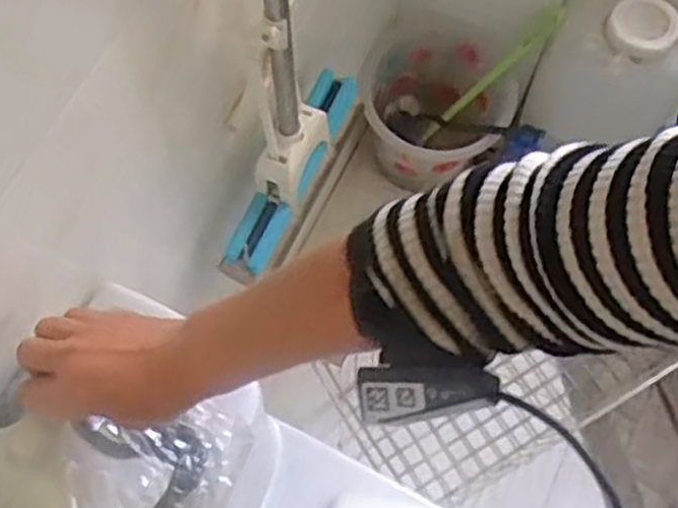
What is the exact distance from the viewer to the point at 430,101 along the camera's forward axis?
1.44 metres

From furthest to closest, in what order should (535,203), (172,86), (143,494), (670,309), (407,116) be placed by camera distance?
(407,116) > (172,86) > (143,494) > (535,203) > (670,309)

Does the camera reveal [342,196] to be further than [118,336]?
Yes

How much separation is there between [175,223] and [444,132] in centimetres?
64.0

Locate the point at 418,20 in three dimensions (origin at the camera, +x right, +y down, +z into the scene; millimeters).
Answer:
(137, -404, 1411)

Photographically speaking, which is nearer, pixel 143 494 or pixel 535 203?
pixel 535 203

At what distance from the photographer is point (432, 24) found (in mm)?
1411

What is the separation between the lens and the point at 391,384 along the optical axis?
42.0 centimetres

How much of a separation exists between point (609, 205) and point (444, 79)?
45.24 inches

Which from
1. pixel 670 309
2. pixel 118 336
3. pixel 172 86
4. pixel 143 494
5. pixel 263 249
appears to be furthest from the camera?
pixel 263 249

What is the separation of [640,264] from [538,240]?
0.155ft

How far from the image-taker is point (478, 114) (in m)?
1.39

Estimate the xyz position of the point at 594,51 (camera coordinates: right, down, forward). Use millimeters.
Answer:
(372, -296, 1200)

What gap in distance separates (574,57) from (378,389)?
0.98 m

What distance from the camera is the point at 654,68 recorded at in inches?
45.97

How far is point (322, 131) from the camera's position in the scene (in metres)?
0.92

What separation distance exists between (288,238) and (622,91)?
656 millimetres

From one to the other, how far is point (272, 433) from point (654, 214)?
0.73 m

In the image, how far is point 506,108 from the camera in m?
1.35

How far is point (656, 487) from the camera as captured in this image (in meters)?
1.30

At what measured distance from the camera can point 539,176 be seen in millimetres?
347

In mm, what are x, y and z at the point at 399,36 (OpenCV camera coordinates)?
(108, -388, 1451)

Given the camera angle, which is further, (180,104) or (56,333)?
(180,104)
